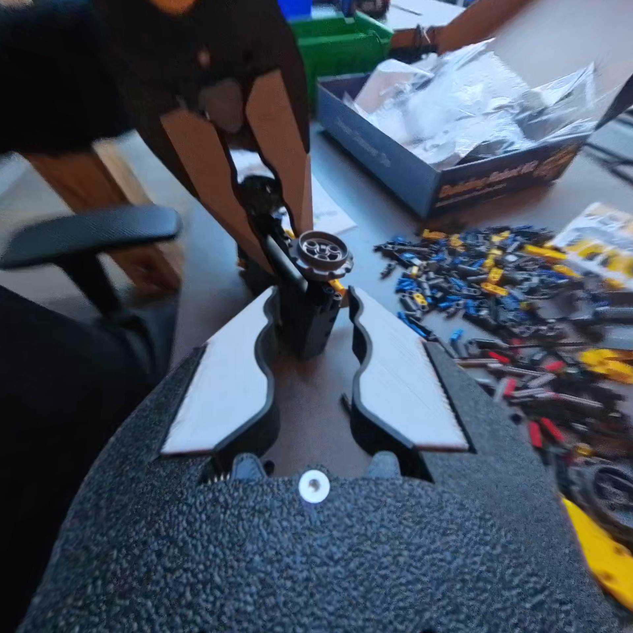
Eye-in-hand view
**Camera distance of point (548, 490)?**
5.5 cm

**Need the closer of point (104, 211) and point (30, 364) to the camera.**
point (30, 364)

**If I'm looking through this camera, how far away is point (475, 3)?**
43.9 cm

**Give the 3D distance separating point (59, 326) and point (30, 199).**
221.7 cm

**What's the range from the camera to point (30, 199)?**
166.0 cm

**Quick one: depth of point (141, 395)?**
28.9 cm

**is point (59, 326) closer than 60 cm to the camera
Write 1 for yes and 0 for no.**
1

